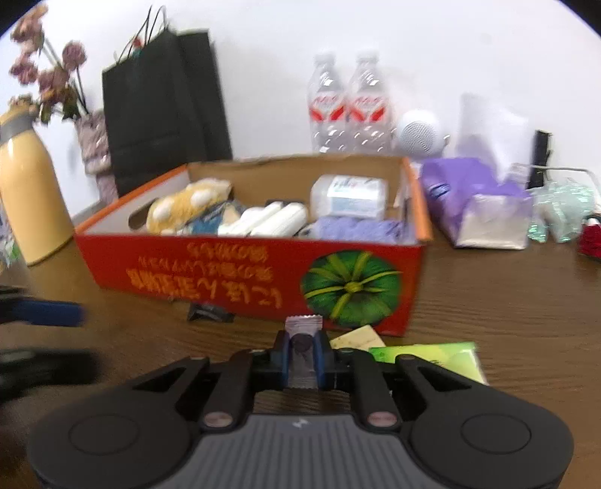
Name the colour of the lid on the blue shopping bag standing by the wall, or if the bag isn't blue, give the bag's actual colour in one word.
Black
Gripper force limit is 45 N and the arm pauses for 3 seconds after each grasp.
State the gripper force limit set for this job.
45 N
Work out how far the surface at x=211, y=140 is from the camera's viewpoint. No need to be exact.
approx. 0.44 metres
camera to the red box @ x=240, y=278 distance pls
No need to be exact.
approx. 0.18 metres
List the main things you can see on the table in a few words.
Open box, bottles, shopping bag, flowers, purple packet, flask, gripper
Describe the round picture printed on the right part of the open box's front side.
It is a round green, ribbed shape with lighter lines spreading out from its centre.
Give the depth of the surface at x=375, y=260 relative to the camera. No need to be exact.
approx. 0.14 metres
